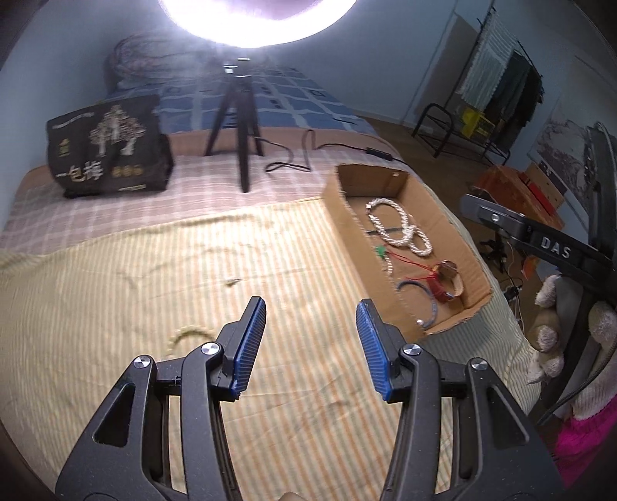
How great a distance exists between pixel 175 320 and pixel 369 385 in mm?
211

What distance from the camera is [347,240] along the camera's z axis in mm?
297

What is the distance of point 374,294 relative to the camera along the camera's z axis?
0.26 metres

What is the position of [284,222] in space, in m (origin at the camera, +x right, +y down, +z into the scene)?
(-0.034, -0.028, 0.323)

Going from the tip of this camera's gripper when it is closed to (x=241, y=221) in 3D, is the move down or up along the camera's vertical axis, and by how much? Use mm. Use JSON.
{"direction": "up", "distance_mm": 64}

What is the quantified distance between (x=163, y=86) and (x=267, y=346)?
1.00 m

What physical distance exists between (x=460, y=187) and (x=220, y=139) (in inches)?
63.46

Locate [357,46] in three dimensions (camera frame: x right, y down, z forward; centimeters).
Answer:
(33.8, -139.8, 122.8)

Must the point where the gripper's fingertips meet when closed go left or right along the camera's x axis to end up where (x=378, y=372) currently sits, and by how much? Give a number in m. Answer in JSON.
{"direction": "right", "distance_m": 0.025}

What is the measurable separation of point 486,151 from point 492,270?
238.6 cm

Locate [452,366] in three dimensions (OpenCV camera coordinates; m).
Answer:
(0.053, 0.046, 0.068)

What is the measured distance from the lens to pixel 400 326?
220 mm

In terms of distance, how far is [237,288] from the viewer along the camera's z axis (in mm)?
248

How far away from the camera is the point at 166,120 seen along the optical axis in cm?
46.3

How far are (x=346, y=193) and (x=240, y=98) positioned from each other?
223mm

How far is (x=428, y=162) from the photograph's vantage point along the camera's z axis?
149.4 centimetres

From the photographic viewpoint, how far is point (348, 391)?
204 millimetres

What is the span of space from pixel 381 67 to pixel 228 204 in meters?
1.83

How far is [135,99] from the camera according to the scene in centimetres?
20.9

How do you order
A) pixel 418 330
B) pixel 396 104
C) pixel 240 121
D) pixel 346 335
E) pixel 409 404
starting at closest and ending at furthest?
pixel 409 404, pixel 418 330, pixel 346 335, pixel 240 121, pixel 396 104

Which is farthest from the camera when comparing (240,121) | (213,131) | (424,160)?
(424,160)

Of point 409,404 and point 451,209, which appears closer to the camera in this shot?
point 409,404

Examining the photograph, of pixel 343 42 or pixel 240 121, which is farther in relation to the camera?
pixel 343 42

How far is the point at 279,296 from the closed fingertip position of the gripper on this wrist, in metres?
0.13

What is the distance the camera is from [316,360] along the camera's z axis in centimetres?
21.9

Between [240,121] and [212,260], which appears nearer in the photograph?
[212,260]

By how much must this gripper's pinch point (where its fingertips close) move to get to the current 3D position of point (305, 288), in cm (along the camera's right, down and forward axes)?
(-0.5, 1.7, 13.7)
